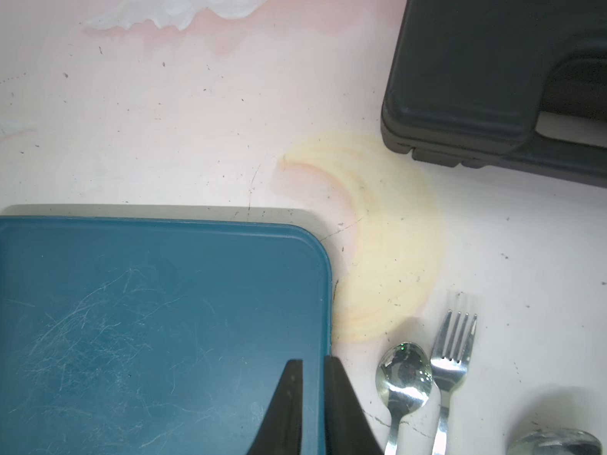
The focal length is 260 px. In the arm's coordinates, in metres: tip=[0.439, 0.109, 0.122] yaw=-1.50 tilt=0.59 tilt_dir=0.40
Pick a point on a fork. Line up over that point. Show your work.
Fork: pixel (450, 357)
Where the gripper would land: (340, 311)
Offset right in the image ≈ 0.075 m
Offset up in the image ≈ -0.024 m
Image right, in the arm's axes = (cos(yaw), sin(yaw)) = (cos(-1.50), sin(-1.50)) = (0.071, -0.997)
Image up, in the arm's axes = (-sin(yaw), cos(yaw)) = (0.997, 0.071)
Move = offset right * image right + offset up * image up = 0.075 * (0.071, -0.997) + (-0.024) * (0.997, 0.071) = (-0.019, -0.076) m
New position = tip + move = (0.439, 0.109) + (-0.019, -0.076) = (0.420, 0.033) m
Length of the move = sqrt((-0.019)^2 + (-0.076)^2) = 0.078 m
Already lined up (within 0.02 m)? 0.078 >= 0.02, so no
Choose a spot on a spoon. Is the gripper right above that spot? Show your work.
Spoon: pixel (565, 443)
Where the gripper would land: (340, 311)
Offset right in the image ≈ 0.129 m
Offset up in the image ≈ -0.058 m
Image right, in the arm's axes = (cos(yaw), sin(yaw)) = (cos(-1.50), sin(-1.50)) = (0.071, -0.997)
Image up, in the arm's axes = (-sin(yaw), cos(yaw)) = (0.997, 0.071)
Move = offset right * image right + offset up * image up = 0.129 * (0.071, -0.997) + (-0.058) * (0.997, 0.071) = (-0.049, -0.133) m
New position = tip + move = (0.439, 0.109) + (-0.049, -0.133) = (0.390, -0.024) m
Length of the move = sqrt((-0.049)^2 + (-0.133)^2) = 0.142 m
Lined up (within 0.02 m)? 0.142 >= 0.02, so no
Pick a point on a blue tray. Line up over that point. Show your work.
Blue tray: pixel (138, 327)
Where the gripper would land: (340, 311)
Offset right in the image ≈ -0.180 m
Offset up in the image ≈ -0.022 m
Image right, in the arm's axes = (cos(yaw), sin(yaw)) = (cos(-1.50), sin(-1.50)) = (0.071, -0.997)
Image up, in the arm's axes = (-sin(yaw), cos(yaw)) = (0.997, 0.071)
Move = offset right * image right + offset up * image up = -0.180 * (0.071, -0.997) + (-0.022) * (0.997, 0.071) = (-0.035, 0.178) m
New position = tip + move = (0.439, 0.109) + (-0.035, 0.178) = (0.404, 0.287) m
Length of the move = sqrt((-0.035)^2 + 0.178^2) = 0.181 m
Already lined up (within 0.02 m)? 0.181 >= 0.02, so no
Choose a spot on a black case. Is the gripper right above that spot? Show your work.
Black case: pixel (491, 61)
Where the gripper would land: (340, 311)
Offset right in the image ≈ 0.080 m
Offset up in the image ≈ 0.128 m
Image right, in the arm's axes = (cos(yaw), sin(yaw)) = (cos(-1.50), sin(-1.50)) = (0.071, -0.997)
Image up, in the arm's axes = (-sin(yaw), cos(yaw)) = (0.997, 0.071)
Move = offset right * image right + offset up * image up = 0.080 * (0.071, -0.997) + 0.128 * (0.997, 0.071) = (0.133, -0.071) m
New position = tip + move = (0.439, 0.109) + (0.133, -0.071) = (0.572, 0.038) m
Length of the move = sqrt(0.133^2 + (-0.071)^2) = 0.151 m
Lined up (within 0.02 m)? 0.151 >= 0.02, so no
